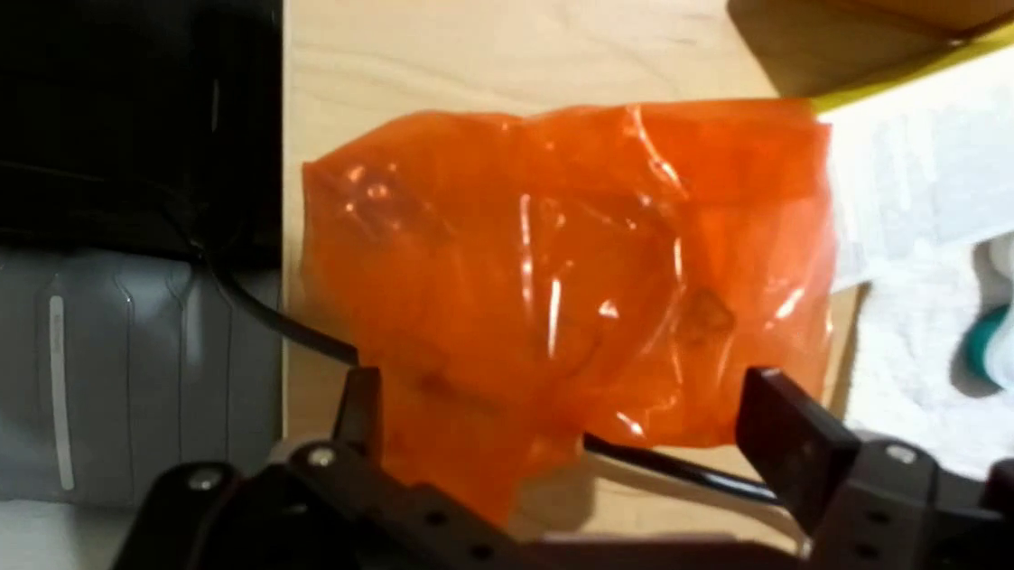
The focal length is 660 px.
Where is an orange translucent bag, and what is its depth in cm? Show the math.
Position in the image: (570, 258)
Endpoints: (345, 321), (827, 302)
Span in pixels = sqrt((827 - 345)**2 + (321 - 302)**2) = 482 px
True span ~ 13.3 cm
Distance = focal length * true span / span in pixels = 660 * 13.3 / 482 = 18.2 cm
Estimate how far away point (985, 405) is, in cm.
24.0
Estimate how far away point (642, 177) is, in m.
0.173
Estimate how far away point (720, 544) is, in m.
0.097
